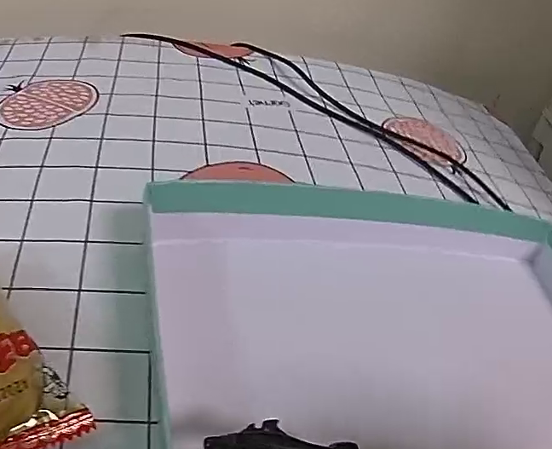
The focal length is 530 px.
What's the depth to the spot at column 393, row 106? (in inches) 16.1 inches or so.
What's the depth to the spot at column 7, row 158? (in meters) 0.258 meters from the camera.
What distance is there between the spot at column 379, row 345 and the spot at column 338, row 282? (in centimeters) They're about 3.5 centimeters apart.
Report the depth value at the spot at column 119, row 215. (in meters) I'd say 0.238 meters.
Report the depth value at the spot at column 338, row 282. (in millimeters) Estimated at 231 millimeters.
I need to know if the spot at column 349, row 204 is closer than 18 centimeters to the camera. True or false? false
